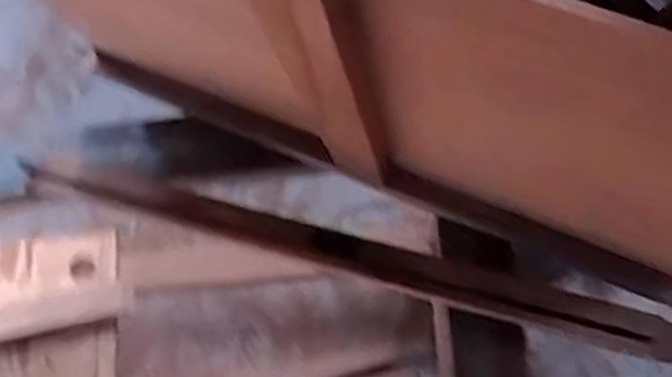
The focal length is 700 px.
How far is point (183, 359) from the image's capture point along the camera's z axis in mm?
1279

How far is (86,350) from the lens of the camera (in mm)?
1059

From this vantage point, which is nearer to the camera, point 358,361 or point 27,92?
point 358,361

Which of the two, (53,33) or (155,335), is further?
(53,33)

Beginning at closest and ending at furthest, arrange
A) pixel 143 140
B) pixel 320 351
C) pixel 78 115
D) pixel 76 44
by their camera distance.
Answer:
pixel 143 140 → pixel 320 351 → pixel 78 115 → pixel 76 44

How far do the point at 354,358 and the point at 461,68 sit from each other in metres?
0.95

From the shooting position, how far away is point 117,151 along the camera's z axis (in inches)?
22.82

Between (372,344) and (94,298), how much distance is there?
45.4cm

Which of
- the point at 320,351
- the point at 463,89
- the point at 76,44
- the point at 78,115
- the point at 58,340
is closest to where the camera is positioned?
the point at 463,89

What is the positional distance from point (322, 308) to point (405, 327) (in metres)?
0.15

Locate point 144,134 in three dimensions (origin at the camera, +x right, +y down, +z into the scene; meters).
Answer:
(-0.158, -0.044, 0.593)

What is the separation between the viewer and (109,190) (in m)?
0.54

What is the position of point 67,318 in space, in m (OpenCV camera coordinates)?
(-0.409, 0.199, 1.081)

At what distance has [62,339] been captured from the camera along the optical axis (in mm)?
1071

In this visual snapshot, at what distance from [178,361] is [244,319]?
0.16 metres

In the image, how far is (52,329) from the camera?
3.532ft

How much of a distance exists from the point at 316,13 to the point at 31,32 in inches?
52.02

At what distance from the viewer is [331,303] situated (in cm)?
119.4

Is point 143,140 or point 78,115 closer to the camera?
point 143,140

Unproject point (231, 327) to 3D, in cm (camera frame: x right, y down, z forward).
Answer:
(-18.2, 24.3, 122.4)

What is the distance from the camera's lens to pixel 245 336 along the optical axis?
4.059 feet

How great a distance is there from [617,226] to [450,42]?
0.645 ft

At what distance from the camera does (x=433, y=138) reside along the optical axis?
40.3 centimetres
